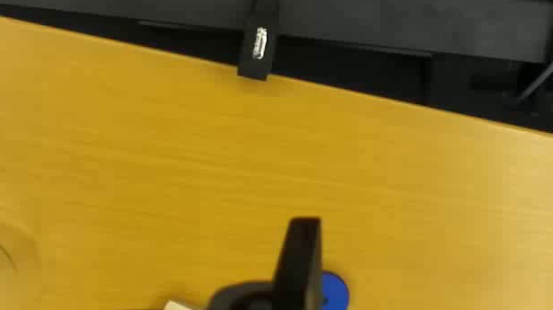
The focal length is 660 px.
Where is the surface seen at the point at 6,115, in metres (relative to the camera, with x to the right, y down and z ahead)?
(-0.163, -0.024, 0.435)

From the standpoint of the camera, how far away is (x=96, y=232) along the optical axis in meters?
0.447

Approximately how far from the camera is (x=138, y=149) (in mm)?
443

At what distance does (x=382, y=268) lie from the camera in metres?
0.461

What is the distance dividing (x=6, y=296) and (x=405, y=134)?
0.899ft

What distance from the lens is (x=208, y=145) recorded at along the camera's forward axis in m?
0.445

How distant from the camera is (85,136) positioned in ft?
1.442

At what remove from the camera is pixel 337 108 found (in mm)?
447

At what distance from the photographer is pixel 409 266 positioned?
462 millimetres

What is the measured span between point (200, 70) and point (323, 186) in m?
0.112

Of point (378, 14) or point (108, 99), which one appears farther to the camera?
point (378, 14)

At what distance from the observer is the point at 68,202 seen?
44.3 cm

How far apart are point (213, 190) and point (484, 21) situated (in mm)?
237

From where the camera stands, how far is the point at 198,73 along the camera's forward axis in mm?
440

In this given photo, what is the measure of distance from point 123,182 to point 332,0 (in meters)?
0.191

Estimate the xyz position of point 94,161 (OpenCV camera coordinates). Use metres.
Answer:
(-0.114, 0.004, 0.442)

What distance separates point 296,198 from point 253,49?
0.104 m

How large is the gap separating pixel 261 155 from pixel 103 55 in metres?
0.117

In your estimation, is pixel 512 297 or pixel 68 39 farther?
pixel 512 297

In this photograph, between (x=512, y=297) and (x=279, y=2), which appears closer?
(x=279, y=2)

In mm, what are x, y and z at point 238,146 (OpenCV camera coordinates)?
(-24, -5, 446)
